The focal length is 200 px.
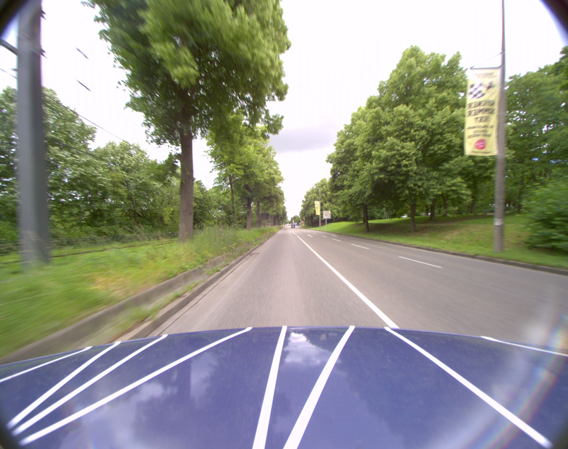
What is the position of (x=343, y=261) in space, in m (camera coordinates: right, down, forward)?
(2.51, 1.48, 8.53)

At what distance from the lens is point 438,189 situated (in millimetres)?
14141

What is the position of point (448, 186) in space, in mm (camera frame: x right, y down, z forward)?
(11247, -2798, 13745)

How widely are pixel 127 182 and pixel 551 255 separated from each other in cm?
3545

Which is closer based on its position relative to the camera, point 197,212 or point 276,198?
point 276,198

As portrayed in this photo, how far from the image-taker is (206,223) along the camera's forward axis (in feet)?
172

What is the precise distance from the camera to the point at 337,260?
28.8 ft

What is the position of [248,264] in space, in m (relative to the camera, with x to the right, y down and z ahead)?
(-1.63, 1.64, 8.80)

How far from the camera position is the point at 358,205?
26435 mm

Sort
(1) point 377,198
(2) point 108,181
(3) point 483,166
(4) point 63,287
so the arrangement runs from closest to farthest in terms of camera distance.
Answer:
(4) point 63,287 < (3) point 483,166 < (2) point 108,181 < (1) point 377,198

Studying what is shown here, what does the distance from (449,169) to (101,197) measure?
32.4 meters

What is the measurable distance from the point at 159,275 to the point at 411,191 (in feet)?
54.9

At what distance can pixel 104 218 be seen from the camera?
71.9 feet

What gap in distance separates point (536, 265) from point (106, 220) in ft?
100

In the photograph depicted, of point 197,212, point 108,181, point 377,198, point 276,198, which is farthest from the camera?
point 197,212

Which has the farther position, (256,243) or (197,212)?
(197,212)

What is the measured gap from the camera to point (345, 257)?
9.43m

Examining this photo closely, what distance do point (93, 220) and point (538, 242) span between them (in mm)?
34050

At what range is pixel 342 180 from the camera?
1009 inches

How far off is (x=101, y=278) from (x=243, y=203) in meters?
22.3

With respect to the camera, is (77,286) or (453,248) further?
(453,248)

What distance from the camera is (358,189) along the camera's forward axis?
19.7 meters

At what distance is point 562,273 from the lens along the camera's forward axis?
5822 mm
